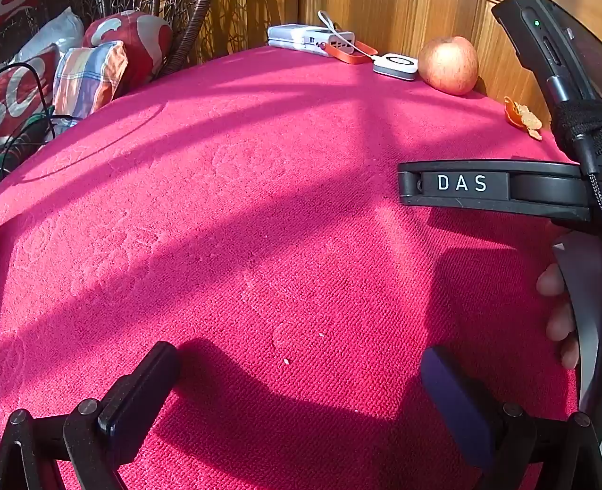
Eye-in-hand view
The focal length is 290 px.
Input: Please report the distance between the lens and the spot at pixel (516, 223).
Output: 6.2 inches
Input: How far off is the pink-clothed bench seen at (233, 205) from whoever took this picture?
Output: 6.4 inches
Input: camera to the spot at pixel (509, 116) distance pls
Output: 10.1 inches
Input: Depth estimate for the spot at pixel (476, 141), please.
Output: 8.9 inches
